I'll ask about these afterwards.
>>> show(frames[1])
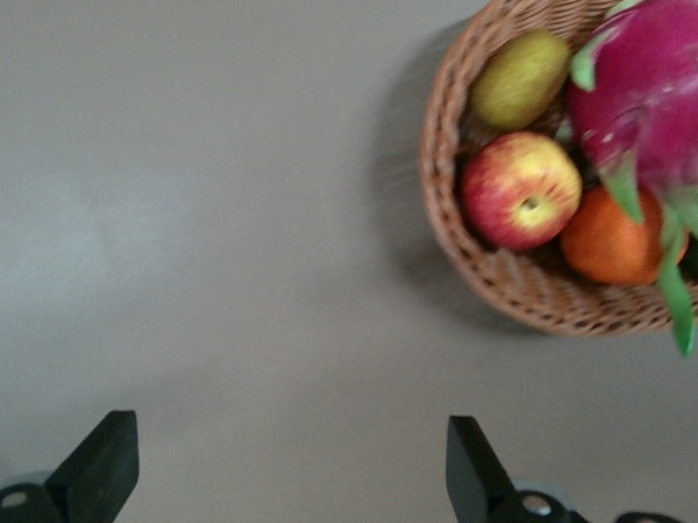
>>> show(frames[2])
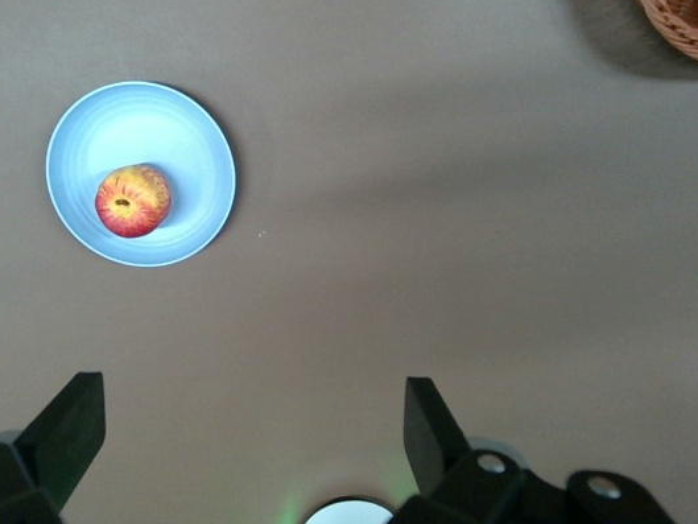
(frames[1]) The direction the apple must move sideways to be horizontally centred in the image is left.
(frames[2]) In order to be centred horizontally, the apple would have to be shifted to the right.
